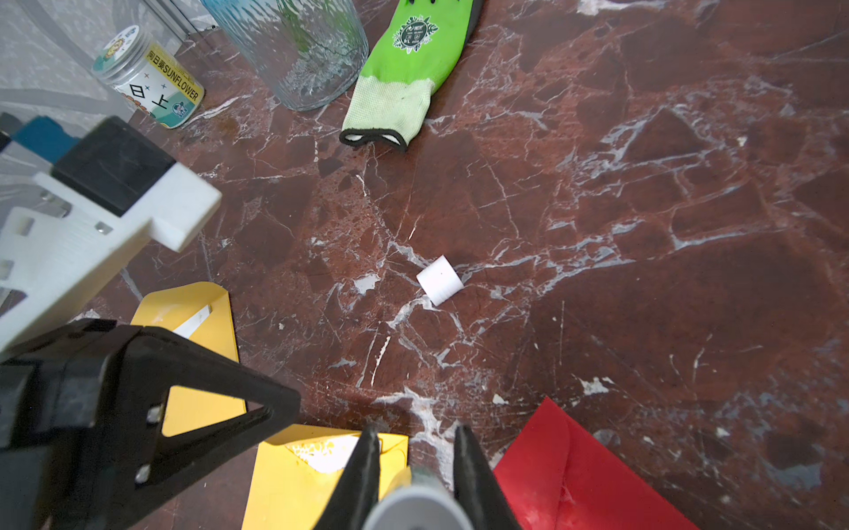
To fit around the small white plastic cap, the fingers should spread 0.9in.
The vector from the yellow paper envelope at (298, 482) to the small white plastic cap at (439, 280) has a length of 5.9in.
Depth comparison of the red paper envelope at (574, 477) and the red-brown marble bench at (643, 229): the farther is the red-brown marble bench.
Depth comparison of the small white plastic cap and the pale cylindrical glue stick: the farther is the small white plastic cap.
